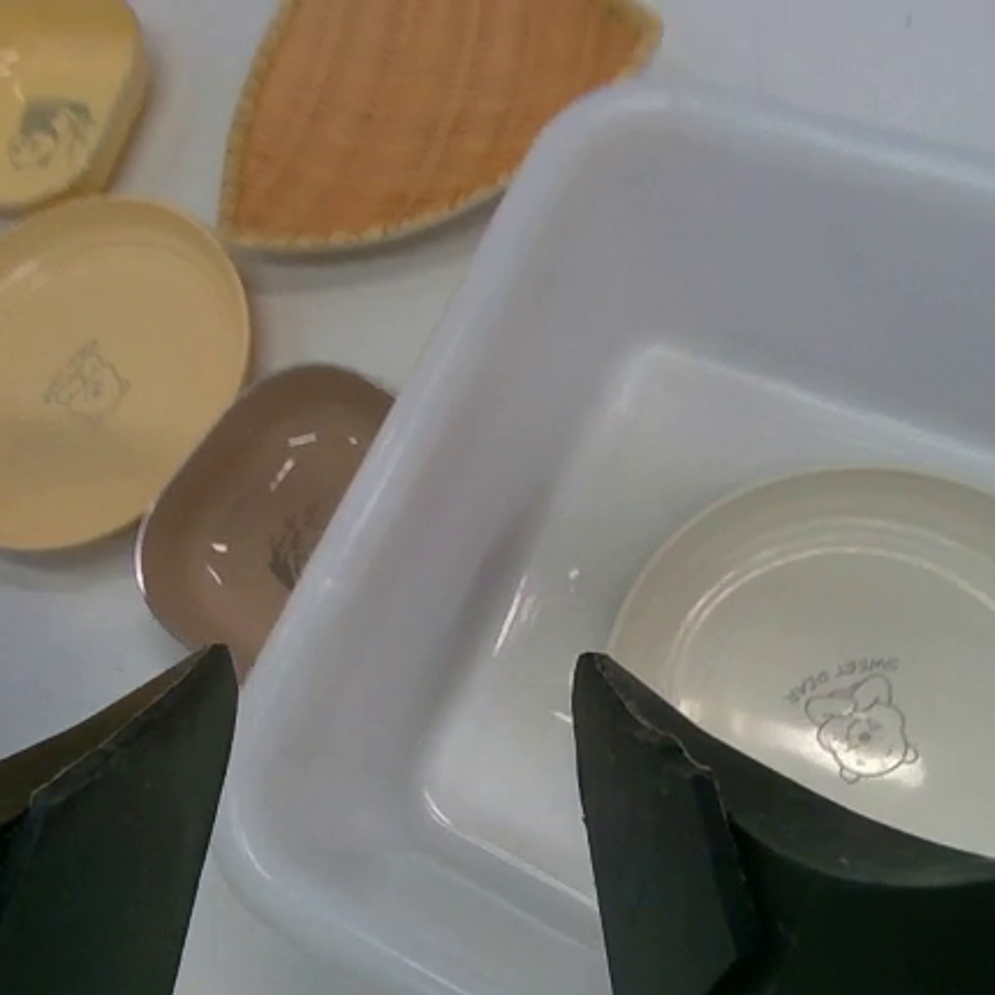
how far sideways is the cream plate at (903, 672) from the tool tip
a: right 18.9 cm
b: left 18.9 cm
Answer: a: right 18.9 cm
How far apart are the jaw tips and the plastic bin at (487, 325)?
a: 18.8 cm
b: 52.7 cm
c: 31.5 cm
d: 88.2 cm
Answer: a: 18.8 cm
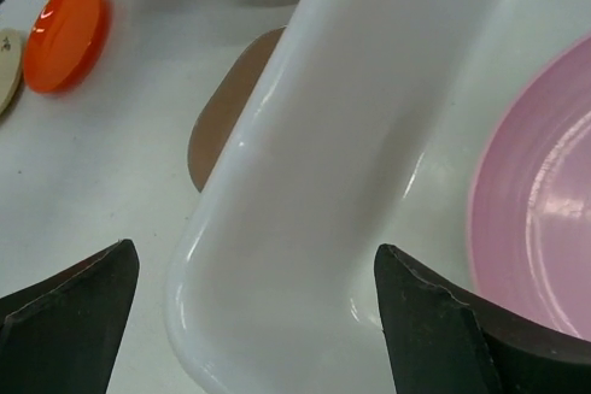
how far sideways is the pink plate at (577, 217) from the tool tip
a: left 14.7 cm
b: right 14.7 cm
Answer: b: right 14.7 cm
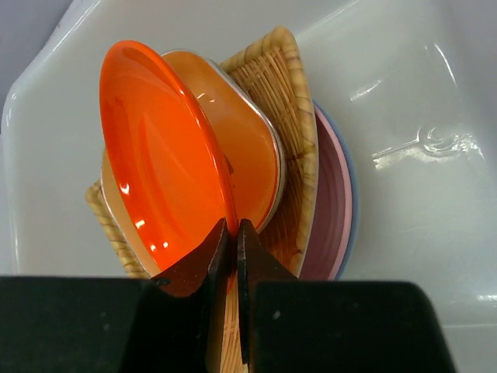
how far sideways is the yellow-orange dish at (245, 148) from the tool tip
Answer: right 0.4 cm
